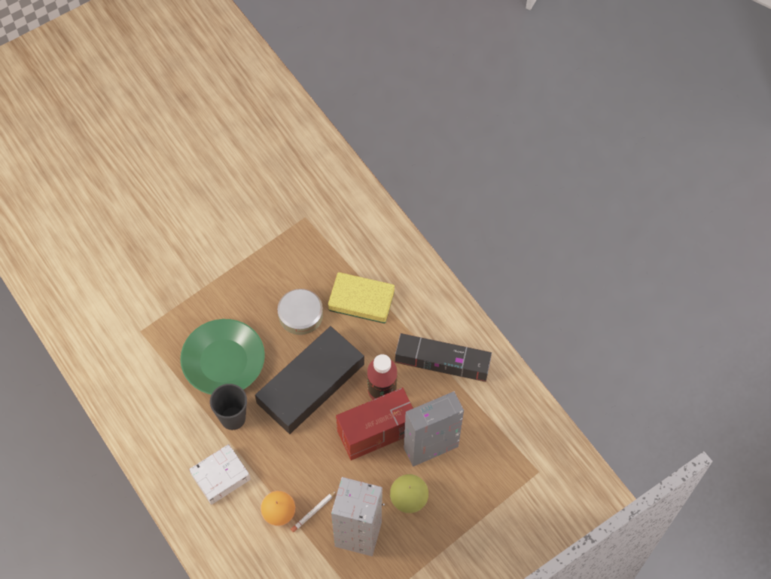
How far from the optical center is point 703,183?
3.338 m

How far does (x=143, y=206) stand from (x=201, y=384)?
1.372 ft

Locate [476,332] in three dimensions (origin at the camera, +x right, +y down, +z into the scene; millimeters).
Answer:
(174, 81, 2472)

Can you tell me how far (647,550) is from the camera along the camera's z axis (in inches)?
93.06

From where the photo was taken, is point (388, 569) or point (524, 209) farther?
point (524, 209)

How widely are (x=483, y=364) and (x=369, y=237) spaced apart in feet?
1.193

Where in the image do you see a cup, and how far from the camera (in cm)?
[230,405], 238.8 cm

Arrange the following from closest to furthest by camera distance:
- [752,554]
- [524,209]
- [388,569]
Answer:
1. [388,569]
2. [752,554]
3. [524,209]

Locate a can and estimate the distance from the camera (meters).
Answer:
[300, 311], 2.450 meters

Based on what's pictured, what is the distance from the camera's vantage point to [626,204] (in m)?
3.308

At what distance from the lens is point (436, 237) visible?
10.703ft

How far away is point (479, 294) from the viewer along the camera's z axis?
3.189m

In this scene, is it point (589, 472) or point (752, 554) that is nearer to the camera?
point (589, 472)

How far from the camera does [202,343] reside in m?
2.448

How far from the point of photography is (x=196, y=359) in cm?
243.5

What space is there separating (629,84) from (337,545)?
68.37 inches

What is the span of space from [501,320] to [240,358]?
35.78 inches

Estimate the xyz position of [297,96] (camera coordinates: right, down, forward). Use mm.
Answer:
(-184, -405, 2721)

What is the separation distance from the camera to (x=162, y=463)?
234.9 cm
